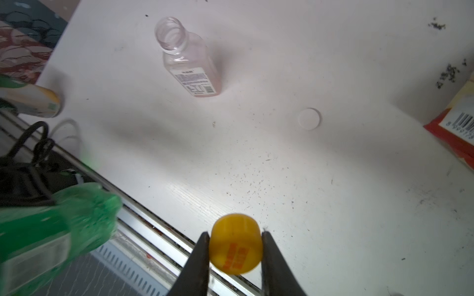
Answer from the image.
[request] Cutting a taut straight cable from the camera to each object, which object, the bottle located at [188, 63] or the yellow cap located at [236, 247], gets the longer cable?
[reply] The bottle
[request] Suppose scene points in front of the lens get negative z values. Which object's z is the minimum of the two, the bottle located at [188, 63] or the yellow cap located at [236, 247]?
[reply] The bottle
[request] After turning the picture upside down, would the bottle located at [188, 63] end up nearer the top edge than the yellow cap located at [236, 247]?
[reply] No
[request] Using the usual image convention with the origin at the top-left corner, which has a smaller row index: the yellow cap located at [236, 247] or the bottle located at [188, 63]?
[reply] The bottle
